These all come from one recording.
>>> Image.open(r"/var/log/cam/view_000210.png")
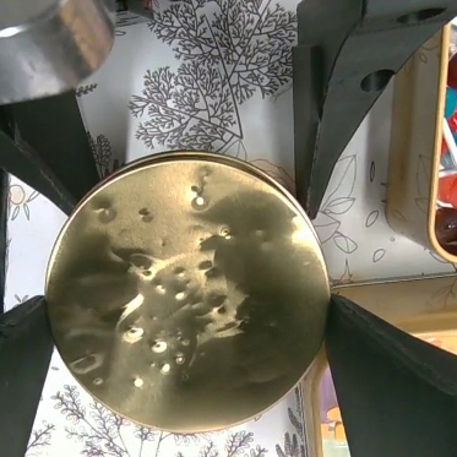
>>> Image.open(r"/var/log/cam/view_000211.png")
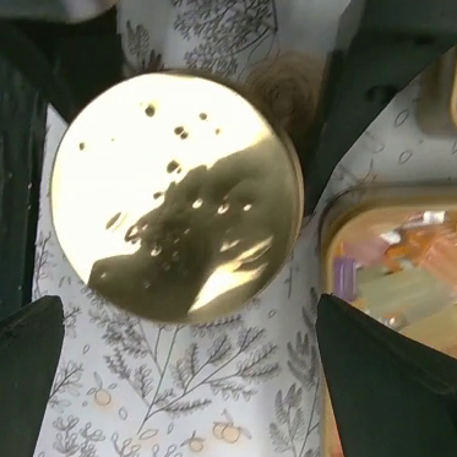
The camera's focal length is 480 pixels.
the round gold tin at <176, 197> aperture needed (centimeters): 7.9
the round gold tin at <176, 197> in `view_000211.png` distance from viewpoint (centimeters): 15.1
